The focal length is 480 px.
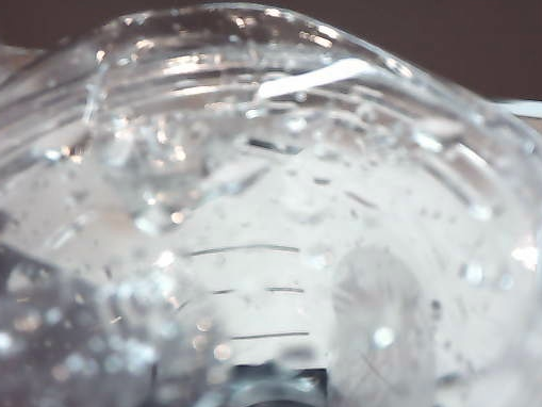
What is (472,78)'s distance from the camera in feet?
1.458

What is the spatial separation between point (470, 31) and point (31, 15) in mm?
713

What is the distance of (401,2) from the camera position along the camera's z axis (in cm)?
44.4

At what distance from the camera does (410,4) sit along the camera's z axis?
1.446 feet

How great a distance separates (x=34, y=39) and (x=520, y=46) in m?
0.784

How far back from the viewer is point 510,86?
428 mm

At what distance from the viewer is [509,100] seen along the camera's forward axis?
1.429 feet

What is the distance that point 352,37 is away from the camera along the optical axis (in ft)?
1.607

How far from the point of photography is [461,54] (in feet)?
1.438

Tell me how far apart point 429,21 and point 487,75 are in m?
0.072

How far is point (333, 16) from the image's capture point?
49.5 centimetres

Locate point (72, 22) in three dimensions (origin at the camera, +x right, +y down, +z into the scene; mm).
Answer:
(-301, -275, 770)

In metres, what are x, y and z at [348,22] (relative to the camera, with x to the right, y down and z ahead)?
(0.079, -0.182, 0.489)

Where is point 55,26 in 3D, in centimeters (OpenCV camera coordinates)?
(-34.1, -28.2, 80.4)

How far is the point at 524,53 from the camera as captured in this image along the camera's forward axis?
40.5 centimetres
